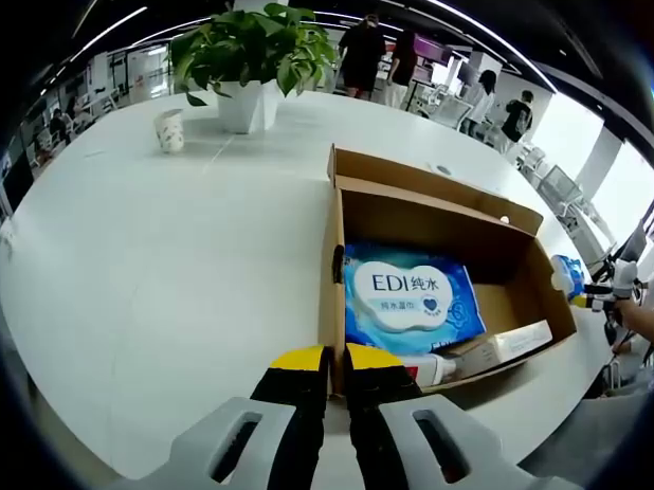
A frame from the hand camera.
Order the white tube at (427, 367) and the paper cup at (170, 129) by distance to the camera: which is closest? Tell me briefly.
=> The white tube sits closer.
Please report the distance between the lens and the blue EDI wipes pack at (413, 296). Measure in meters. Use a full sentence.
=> The blue EDI wipes pack at (413, 296) sits about 0.199 m away.
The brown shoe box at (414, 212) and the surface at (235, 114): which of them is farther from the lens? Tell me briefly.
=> Looks like the surface at (235, 114).
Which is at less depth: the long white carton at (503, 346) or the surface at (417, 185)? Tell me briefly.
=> Should be the long white carton at (503, 346).
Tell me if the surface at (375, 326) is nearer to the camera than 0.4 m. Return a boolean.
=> True
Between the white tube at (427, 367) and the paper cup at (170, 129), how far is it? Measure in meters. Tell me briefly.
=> Estimated: 0.539 m.
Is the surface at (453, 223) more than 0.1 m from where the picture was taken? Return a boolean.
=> True
